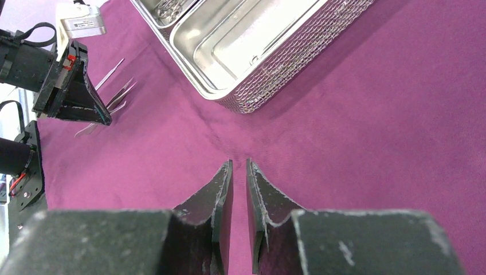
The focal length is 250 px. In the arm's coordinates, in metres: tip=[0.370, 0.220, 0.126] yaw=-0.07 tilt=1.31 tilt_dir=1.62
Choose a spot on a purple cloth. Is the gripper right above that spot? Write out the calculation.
Purple cloth: pixel (365, 140)
Spot straight below the gripper: (286, 196)
Error right in the image ~ 0.079 m
Error up in the image ~ 0.046 m
Image right, in the arm's axes = (cos(yaw), sin(yaw)) = (cos(-0.07), sin(-0.07)) = (0.998, -0.070)
Image up, in the arm's axes = (-sin(yaw), cos(yaw)) = (0.070, 0.998)
Move = error right * image right + error up * image up = 0.079 * (0.998, -0.070) + 0.046 * (0.070, 0.998) = (0.082, 0.040) m
New position = tip + move = (0.370, 0.220) + (0.082, 0.040) = (0.452, 0.260) m
Length of the move = sqrt(0.082**2 + 0.040**2) = 0.091 m
Lined up (within 0.02 m)? 0.091 >= 0.02, so no
